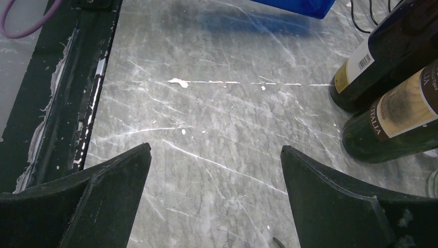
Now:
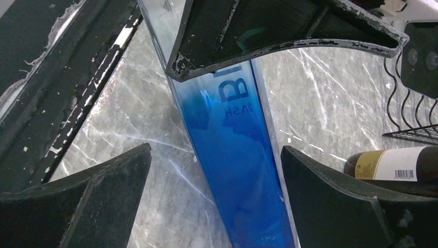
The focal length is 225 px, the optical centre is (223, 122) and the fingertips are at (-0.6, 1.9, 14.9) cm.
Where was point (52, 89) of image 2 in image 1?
[63, 121]
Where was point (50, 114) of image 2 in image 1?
[67, 138]
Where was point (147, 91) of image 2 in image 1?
[130, 97]
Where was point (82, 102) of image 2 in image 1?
[86, 122]
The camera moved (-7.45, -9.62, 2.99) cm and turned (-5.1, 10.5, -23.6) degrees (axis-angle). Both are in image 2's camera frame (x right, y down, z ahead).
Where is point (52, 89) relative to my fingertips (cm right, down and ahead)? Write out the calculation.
Match in image 1: (63, 121)
Lens distortion: small
Without the rotation = (63, 121) rotated by (5.1, -10.5, 23.6) degrees = (10, 14)
Shift in y = 14 - 89 = -75 px
Pixels from centre = 14 - 122 = -108 px
Depth = (focal length × move down - pixels from centre × move ahead) / shift = (225 × (-9.62) - (-108) × 2.99) / (-75) = (-2164.5 - (-322.92)) / (-75) = -1841.58 / (-75) = 24.6 cm
Right of the camera ≈ -19.0 cm
Down from the camera ≈ -3.7 cm
Offset = (right, down, depth) - fingertips = (-19.0, -3.7, 24.6) - (-0.6, 1.9, 14.9) = (-18.4, -5.6, 9.7) cm
Would closing now pinch that exact spot? no
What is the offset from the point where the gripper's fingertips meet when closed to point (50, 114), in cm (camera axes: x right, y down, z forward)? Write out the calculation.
Match in image 1: (67, 138)
Lens distortion: small
Without the rotation = (67, 138) rotated by (5.1, -10.5, 23.6) degrees = (8, 35)
Shift in y = 35 - 114 = -79 px
Pixels from centre = 35 - 122 = -87 px
Depth = (focal length × move down - pixels from centre × move ahead) / shift = (225 × (-9.62) - (-87) × 2.99) / (-79) = (-2164.5 - (-260.13)) / (-79) = -1904.37 / (-79) = 24.1 cm
Right of the camera ≈ -18.8 cm
Down from the camera ≈ -0.9 cm
Offset = (right, down, depth) - fingertips = (-18.8, -0.9, 24.1) - (-0.6, 1.9, 14.9) = (-18.2, -2.8, 9.2) cm
Would closing now pinch that exact spot? no
